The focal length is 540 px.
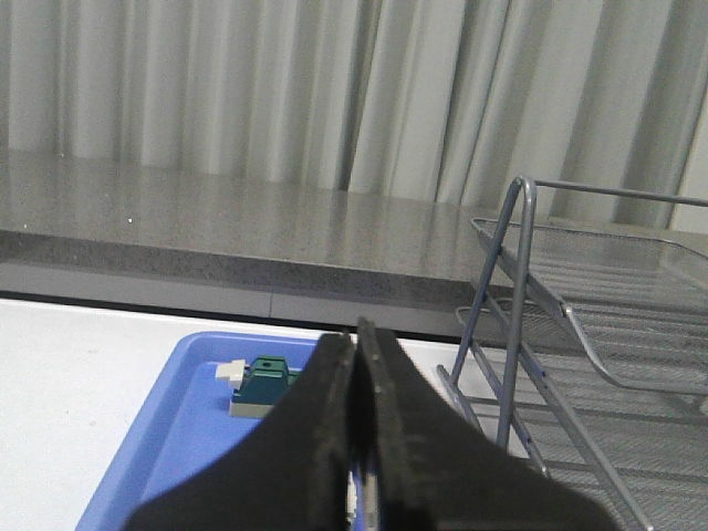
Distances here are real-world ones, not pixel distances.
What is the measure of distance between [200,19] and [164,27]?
0.079 m

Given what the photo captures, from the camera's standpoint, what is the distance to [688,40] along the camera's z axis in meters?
1.218

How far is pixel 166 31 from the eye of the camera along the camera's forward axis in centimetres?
117.1

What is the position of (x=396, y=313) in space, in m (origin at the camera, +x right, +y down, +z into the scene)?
(0.058, 0.101, 0.754)

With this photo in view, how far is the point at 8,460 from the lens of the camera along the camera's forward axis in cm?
43.8

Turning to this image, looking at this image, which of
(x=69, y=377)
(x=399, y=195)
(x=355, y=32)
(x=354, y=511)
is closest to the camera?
(x=354, y=511)

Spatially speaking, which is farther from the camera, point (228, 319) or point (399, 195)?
point (399, 195)

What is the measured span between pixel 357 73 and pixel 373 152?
0.582 feet

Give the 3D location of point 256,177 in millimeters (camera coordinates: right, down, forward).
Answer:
(-232, -149, 1273)

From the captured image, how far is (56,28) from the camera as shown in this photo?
3.944 ft

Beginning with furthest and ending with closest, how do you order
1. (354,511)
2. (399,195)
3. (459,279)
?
(399,195) → (459,279) → (354,511)

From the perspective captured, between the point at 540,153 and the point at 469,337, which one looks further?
the point at 540,153

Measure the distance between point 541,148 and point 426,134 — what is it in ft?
0.930

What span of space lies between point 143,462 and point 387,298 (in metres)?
0.390

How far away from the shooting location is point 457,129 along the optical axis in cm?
125.1

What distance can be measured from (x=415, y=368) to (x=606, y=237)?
0.651m

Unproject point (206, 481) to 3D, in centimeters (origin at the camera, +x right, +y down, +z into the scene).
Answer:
(-1.7, 2.8, 6.4)

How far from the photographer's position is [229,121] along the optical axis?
3.954 ft

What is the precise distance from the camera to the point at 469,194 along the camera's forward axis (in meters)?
1.292

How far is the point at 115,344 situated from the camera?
0.637 meters

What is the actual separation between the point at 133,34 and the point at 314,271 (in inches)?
31.69

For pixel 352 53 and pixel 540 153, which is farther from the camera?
pixel 540 153

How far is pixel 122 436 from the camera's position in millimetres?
485
